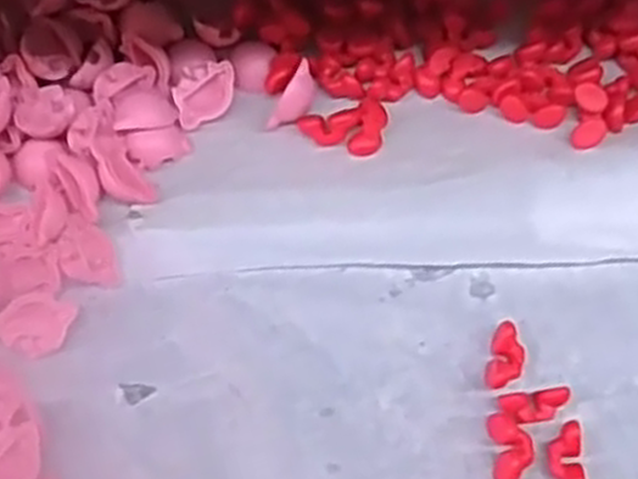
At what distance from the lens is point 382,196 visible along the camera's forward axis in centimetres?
45.9

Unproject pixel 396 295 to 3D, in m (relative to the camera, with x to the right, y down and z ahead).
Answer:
(0.037, 0.027, 0.447)

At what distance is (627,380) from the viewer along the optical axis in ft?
1.42

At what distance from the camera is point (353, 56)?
47.3cm

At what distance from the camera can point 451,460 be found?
0.42 metres

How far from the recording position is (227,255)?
44.9 centimetres

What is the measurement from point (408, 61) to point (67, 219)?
19.1cm

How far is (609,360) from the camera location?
0.44 metres

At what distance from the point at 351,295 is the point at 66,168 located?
14.9cm

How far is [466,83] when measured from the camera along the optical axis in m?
0.48

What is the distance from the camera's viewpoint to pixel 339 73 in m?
0.47

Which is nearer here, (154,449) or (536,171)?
(154,449)

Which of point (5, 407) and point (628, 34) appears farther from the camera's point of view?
point (628, 34)

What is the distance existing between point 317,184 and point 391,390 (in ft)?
0.35

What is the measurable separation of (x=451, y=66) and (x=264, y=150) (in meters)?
0.11

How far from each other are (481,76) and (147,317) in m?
0.21

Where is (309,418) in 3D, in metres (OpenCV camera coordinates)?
(-0.004, 0.081, 0.419)

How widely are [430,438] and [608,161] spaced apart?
16.4 centimetres

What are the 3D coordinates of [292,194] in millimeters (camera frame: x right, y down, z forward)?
(-13, -23, 459)

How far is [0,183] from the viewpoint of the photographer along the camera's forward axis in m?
0.44
